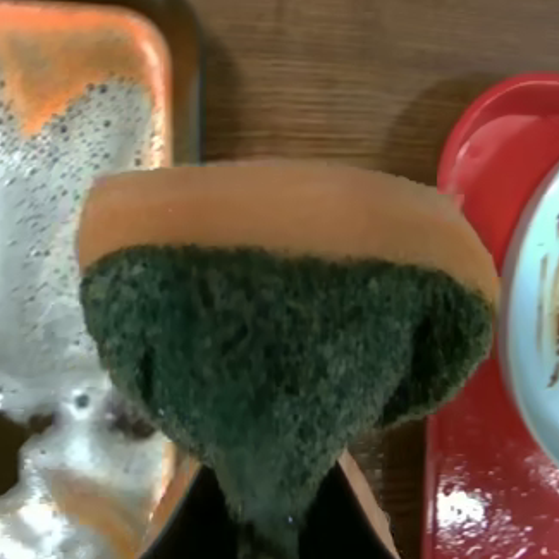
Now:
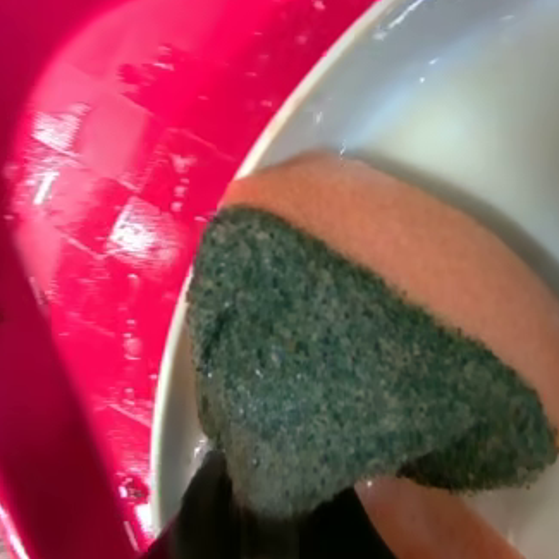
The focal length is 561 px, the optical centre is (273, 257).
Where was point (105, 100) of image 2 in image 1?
[487, 146]
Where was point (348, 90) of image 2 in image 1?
out of view
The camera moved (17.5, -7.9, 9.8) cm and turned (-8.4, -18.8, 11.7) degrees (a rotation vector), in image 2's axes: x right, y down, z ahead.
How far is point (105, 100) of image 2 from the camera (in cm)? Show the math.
Match in image 1: (487, 146)
Lens distortion: small
Corrected for the turn = (487, 146) rotated by (8.4, 18.8, -11.7) degrees = (710, -52)
Parallax in x = 710 − 105 = 605 px
Pixels from centre = 710 − 273 = 437 px
Depth = (focal length × move right − pixels from centre × move ahead) ÷ parallax = (561 × 17.5 − 437 × 9.8) ÷ 605 = (9817.5 − 4282.6) ÷ 605 = 5534.9 ÷ 605 = 9.1 cm
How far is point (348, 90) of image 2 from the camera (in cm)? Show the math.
Match in image 1: out of view, so can't triangulate
Depth by eye ≈ 8.4 cm
